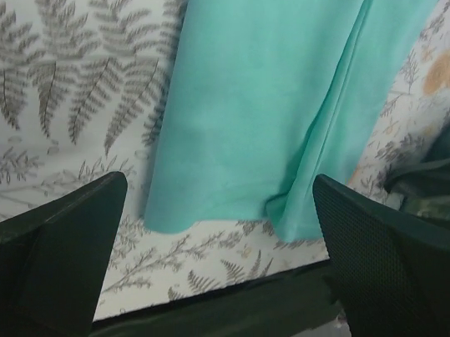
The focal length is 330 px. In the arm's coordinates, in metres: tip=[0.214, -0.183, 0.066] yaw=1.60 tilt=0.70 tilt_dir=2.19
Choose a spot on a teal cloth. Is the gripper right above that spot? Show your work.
Teal cloth: pixel (301, 29)
Going straight down, the gripper lands at: (172, 141)
Error right in the image ≈ 0.096 m
Error up in the image ≈ 0.049 m
Image right, in the arm's axes = (cos(yaw), sin(yaw)) = (cos(1.60), sin(1.60)) = (-0.029, 1.000)
Image up, in the arm's axes = (-sin(yaw), cos(yaw)) = (-1.000, -0.029)
Move = error right × image right + error up × image up = 0.096 × (-0.029, 1.000) + 0.049 × (-1.000, -0.029) = (-0.052, 0.095) m
Goal = tip + move = (0.214, -0.183) + (-0.052, 0.095) = (0.162, -0.088) m
Distance to move = √((-0.052)² + 0.095²) = 0.108 m
Lined up (within 0.02 m)? 0.108 ≥ 0.02, so no
